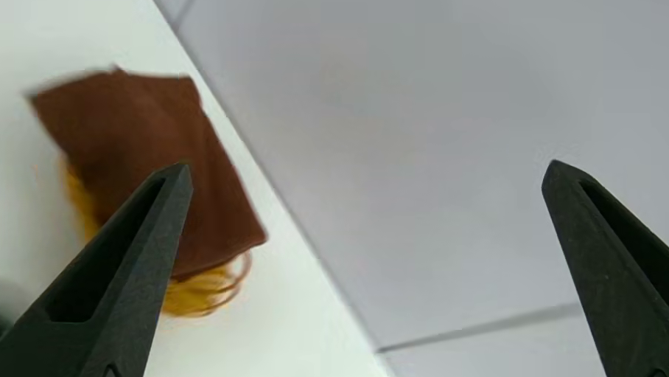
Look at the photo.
**distance camera pixel (7, 276)
(1) 16.9 centimeters
(2) 67.3 centimeters
(3) 134.3 centimeters
(4) 33.8 centimeters**
4

**What depth does the camera see pixel (488, 125) at?
(1) 59.7 centimeters
(2) 34.4 centimeters**
2

**What's the depth to pixel (43, 284)?
(1) 16.5 centimeters
(2) 34.8 centimeters**
2

**What depth would a depth sensor at the camera report for pixel (62, 232)?
(1) 98.4 centimeters
(2) 60.4 centimeters
(3) 22.7 centimeters
(4) 37.0 centimeters**
4

